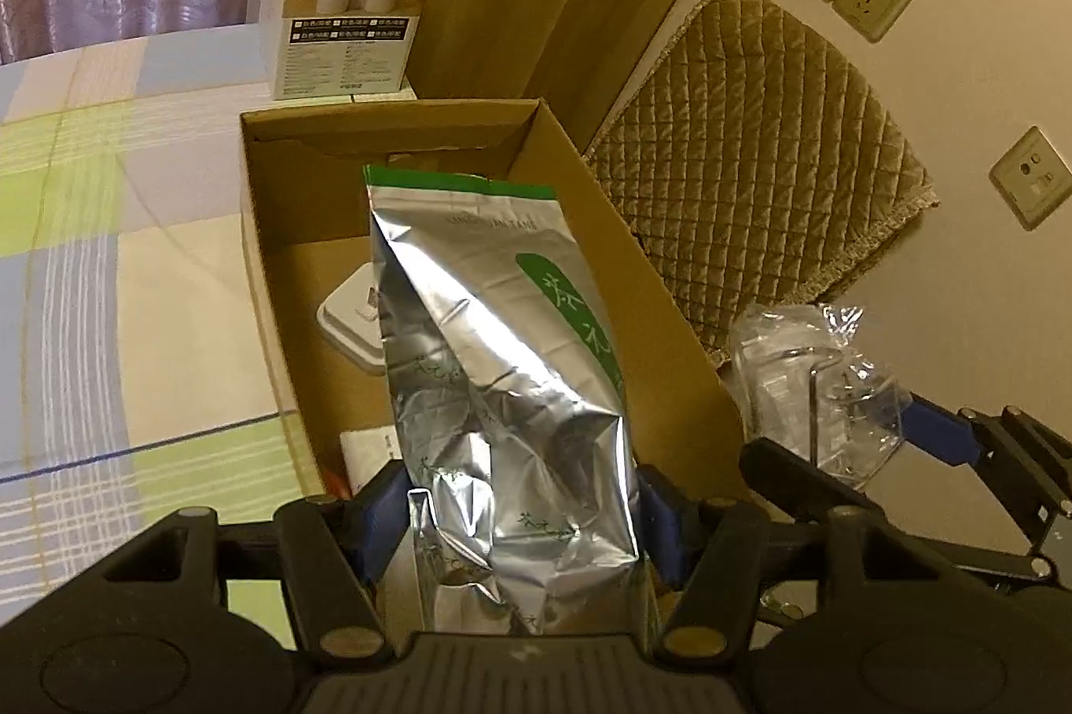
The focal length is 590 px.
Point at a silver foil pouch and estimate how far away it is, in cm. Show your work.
Pixel: (502, 366)
Opposite edges: (394, 419), (622, 387)
Apparent size = √((622 − 394)² + (419 − 387)²) = 230 px
Real size ≈ 5.6 cm
Depth = focal length × real size ÷ apparent size = 590 × 5.6 ÷ 230 = 14.4 cm
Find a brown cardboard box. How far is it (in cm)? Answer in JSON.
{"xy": [306, 210], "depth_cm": 39.1}
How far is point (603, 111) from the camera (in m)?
1.002
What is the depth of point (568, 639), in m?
0.061
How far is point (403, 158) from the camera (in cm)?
38.6
